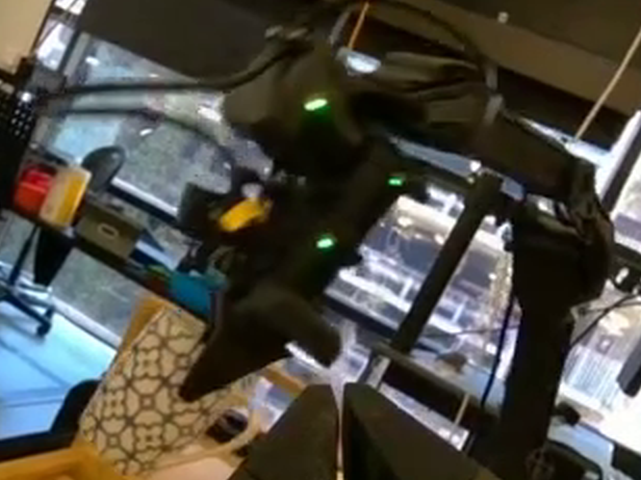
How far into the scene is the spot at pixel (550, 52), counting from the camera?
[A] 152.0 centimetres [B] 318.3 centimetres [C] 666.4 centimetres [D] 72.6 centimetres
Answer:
[B] 318.3 centimetres
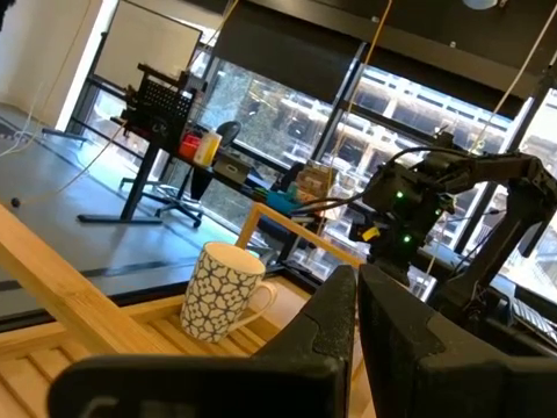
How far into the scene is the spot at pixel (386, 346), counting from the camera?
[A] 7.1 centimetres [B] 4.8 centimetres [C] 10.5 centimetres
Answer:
[A] 7.1 centimetres
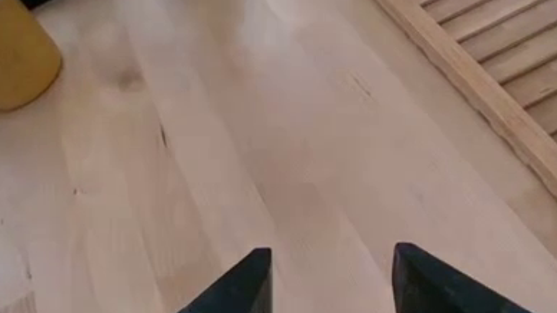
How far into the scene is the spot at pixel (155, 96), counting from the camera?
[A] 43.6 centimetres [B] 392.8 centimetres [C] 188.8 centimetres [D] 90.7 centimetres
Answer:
[A] 43.6 centimetres
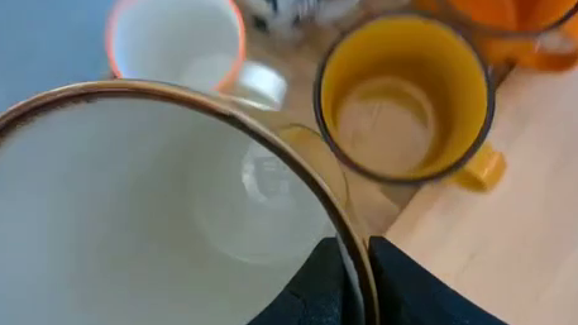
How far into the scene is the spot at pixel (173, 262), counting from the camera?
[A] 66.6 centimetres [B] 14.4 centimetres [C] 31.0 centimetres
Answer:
[B] 14.4 centimetres
